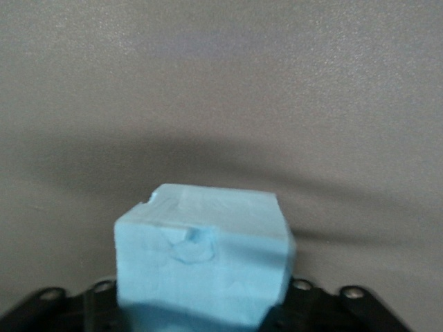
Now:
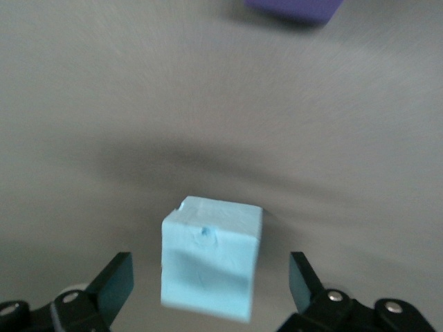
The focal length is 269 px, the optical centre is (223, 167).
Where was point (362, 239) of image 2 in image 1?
[429, 231]
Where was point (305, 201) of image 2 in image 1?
[344, 179]
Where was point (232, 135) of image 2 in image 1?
[230, 83]
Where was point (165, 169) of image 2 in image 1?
[131, 141]
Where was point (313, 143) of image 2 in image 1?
[356, 88]
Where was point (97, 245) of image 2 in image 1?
[38, 262]
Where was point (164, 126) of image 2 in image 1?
[125, 75]
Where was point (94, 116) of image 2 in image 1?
[16, 65]
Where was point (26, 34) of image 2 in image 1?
out of view
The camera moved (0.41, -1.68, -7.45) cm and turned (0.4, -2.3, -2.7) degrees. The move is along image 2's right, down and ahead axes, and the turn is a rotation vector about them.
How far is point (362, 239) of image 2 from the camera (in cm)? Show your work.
Same point in image 1: (429, 231)
Lens distortion: small
With the camera's turn undone = (429, 231) rotated by (-0.4, 2.3, 2.7) degrees = (444, 245)
Parallax in x = 444 - 362 = 82 px
Pixels from centre = 444 - 223 = 221 px
Depth = (focal length * move right - pixels from centre * move ahead) / parallax = (269 * 0.41 - 221 * (-7.45)) / 82 = (110.29 - (-1646.45)) / 82 = 1756.74 / 82 = 21.4 cm
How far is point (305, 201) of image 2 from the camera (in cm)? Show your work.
Same point in image 1: (344, 179)
Lens distortion: small
With the camera's turn undone = (344, 179) rotated by (-0.4, 2.3, 2.7) degrees = (357, 187)
Parallax in x = 357 - 305 = 52 px
Pixels from centre = 357 - 223 = 134 px
Depth = (focal length * move right - pixels from centre * move ahead) / parallax = (269 * 0.41 - 134 * (-7.45)) / 52 = (110.29 - (-998.3)) / 52 = 1108.59 / 52 = 21.3 cm
